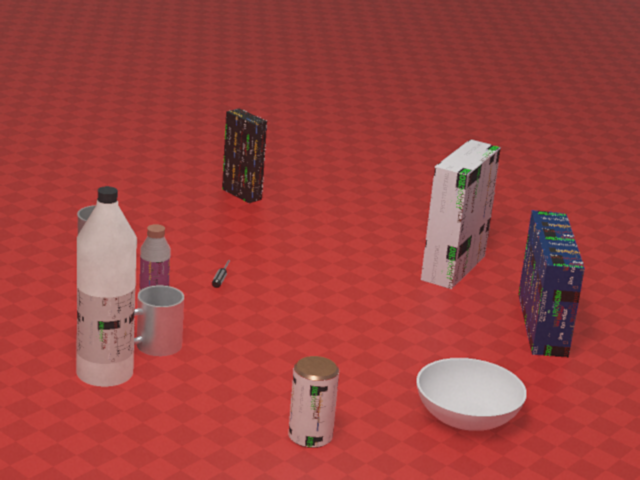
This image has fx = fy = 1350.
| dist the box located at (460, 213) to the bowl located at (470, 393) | 0.4m |
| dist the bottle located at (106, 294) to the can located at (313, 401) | 0.4m |
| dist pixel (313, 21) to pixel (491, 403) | 2.1m |
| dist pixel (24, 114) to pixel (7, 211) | 0.5m |
